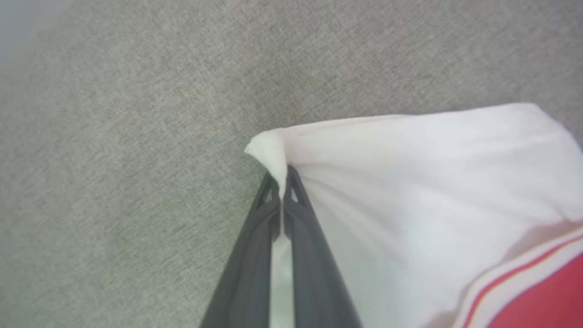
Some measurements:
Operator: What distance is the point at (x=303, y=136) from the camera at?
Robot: Around 3.7 in
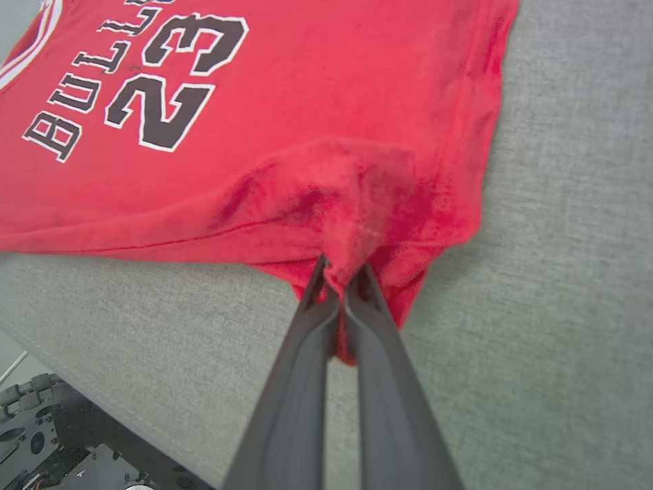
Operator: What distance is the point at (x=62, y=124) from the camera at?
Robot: Around 9.2 in
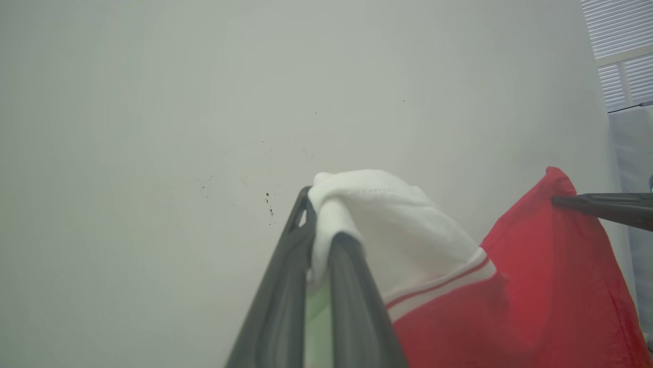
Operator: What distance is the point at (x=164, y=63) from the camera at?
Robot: Around 16.3 in
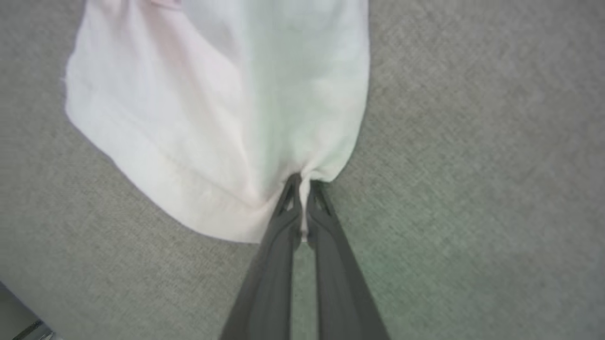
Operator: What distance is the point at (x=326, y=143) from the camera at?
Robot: Around 3.5 in
